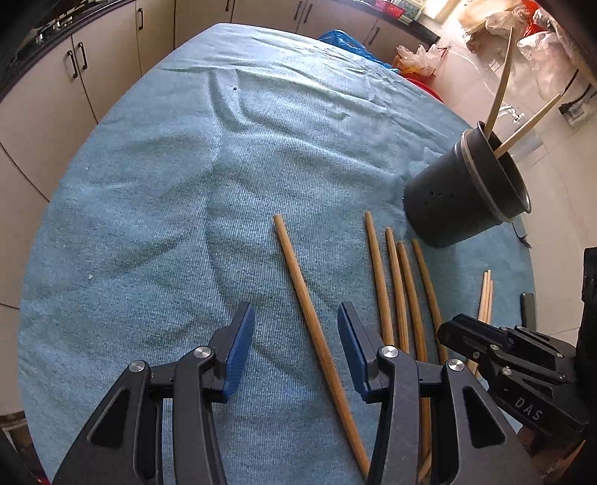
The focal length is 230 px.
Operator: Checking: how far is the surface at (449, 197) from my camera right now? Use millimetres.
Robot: 141 mm.
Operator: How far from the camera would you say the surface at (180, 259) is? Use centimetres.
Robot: 12.3 cm.
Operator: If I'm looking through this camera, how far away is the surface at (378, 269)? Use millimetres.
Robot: 156 mm.
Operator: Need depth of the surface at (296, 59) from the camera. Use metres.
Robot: 0.237 m.
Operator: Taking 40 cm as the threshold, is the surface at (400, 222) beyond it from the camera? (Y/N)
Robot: N.
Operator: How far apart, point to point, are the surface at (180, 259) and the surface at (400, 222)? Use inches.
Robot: 6.7 in.
